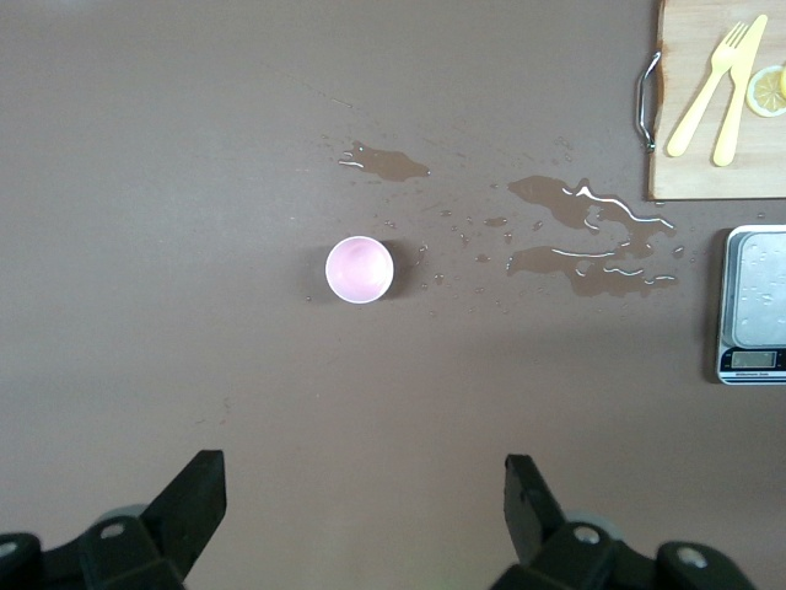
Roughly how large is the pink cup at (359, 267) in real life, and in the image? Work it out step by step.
Physical size ≈ 7.9 cm
Edge pixels: (359, 236), (359, 304)
Size in pixels = 304 - 236 = 68 px
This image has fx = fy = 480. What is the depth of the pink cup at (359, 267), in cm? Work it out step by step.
Distance from the camera = focal length * physical size / size in pixels = 480 * 7.9 / 68 = 55.8 cm
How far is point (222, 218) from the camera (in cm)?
61.8
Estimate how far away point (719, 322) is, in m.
0.604
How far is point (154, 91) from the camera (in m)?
0.597
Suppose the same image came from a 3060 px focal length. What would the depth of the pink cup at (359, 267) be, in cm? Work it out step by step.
Distance from the camera = focal length * physical size / size in pixels = 3060 * 7.9 / 68 = 355.5 cm
